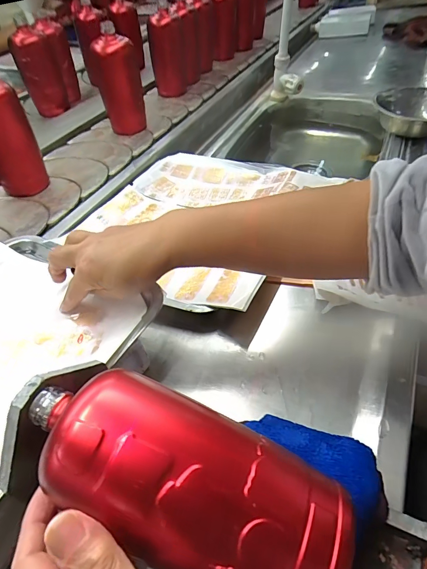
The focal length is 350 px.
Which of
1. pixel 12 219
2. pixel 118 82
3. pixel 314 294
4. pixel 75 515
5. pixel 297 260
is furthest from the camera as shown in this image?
pixel 118 82

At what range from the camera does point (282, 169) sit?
0.589 metres

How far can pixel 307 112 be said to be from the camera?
3.102 ft

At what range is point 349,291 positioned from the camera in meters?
0.393

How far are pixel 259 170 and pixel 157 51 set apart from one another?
1.720 feet

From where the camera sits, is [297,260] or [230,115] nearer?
[297,260]

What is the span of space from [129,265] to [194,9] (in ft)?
3.202

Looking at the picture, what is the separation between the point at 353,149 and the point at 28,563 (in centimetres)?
85.7

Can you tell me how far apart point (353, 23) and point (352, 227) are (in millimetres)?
1452

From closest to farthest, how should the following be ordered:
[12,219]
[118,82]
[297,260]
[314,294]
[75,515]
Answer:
[75,515], [297,260], [314,294], [12,219], [118,82]

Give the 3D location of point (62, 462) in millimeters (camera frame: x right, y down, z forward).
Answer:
(-81, 96, 188)

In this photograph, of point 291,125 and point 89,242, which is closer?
point 89,242

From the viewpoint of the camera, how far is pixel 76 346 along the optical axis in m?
0.340

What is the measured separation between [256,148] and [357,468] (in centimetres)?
83.7

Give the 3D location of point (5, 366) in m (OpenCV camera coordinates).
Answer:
(-0.199, 0.079, 0.334)

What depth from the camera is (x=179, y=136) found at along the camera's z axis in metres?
0.774

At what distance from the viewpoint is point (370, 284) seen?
0.966 ft

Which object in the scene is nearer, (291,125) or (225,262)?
(225,262)

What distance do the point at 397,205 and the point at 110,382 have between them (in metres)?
0.235

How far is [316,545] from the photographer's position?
0.581 feet

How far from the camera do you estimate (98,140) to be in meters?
0.762

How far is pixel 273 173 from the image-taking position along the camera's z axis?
60.4 cm

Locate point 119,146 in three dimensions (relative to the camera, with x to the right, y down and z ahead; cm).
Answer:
(-19.4, -28.6, 72.4)
